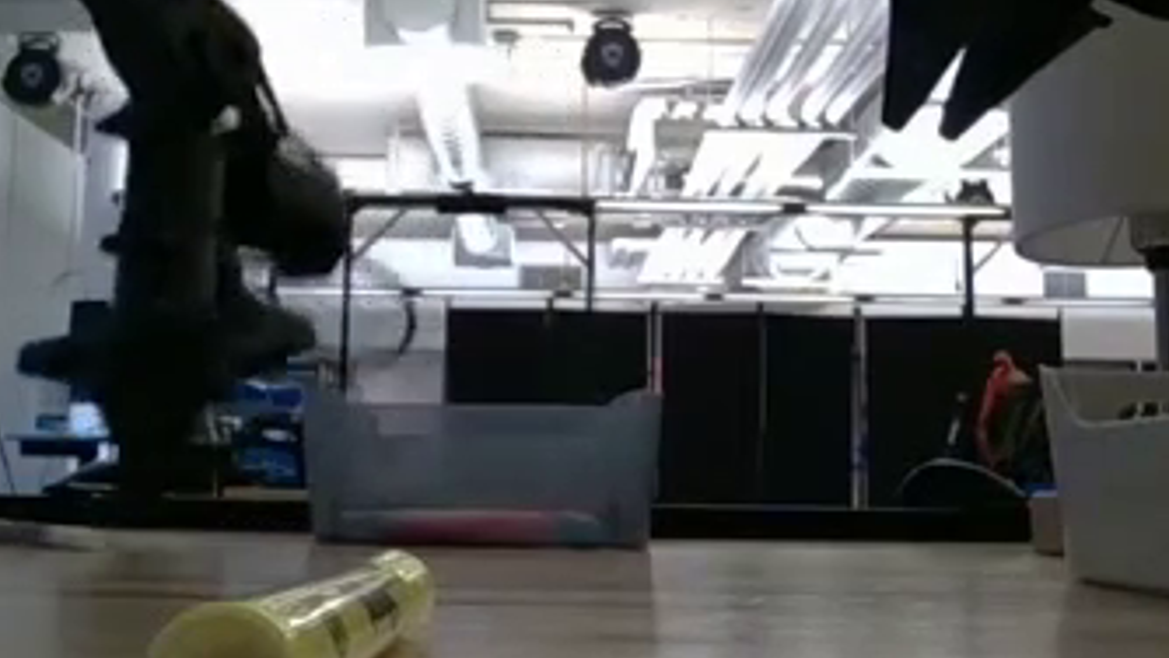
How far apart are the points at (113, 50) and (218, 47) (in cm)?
6.3
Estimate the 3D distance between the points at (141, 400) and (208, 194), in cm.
12.2
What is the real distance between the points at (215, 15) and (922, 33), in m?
0.383
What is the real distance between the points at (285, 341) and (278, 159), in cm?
16.6
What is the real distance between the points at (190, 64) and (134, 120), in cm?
4.4
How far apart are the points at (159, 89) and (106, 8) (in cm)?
4.9
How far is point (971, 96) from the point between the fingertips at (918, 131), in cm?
2.6
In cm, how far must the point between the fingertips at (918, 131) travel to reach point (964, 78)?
3.1
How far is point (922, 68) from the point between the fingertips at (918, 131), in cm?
4.0
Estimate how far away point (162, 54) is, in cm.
62.0
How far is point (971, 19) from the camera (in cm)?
44.6
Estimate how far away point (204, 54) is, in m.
0.622
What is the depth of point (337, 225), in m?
0.695
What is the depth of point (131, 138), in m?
0.633
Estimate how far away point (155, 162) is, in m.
0.619
